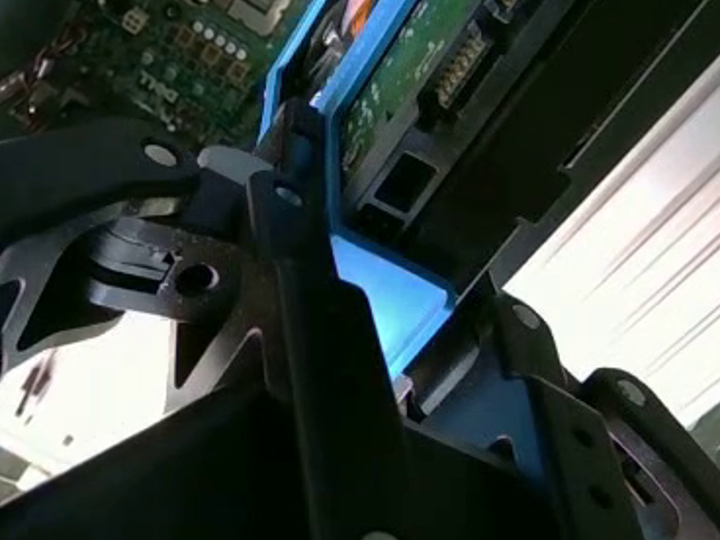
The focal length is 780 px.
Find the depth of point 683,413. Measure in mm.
That's 589 mm.
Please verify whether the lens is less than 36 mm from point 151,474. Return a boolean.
False
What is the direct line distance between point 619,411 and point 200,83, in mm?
Somewhere around 392 mm.
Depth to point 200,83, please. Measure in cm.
Point 200,83 sits about 46.4 cm away.
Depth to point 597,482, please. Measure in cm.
Looks like 9.4 cm.
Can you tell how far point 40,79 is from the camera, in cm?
I'd estimate 45.7 cm.
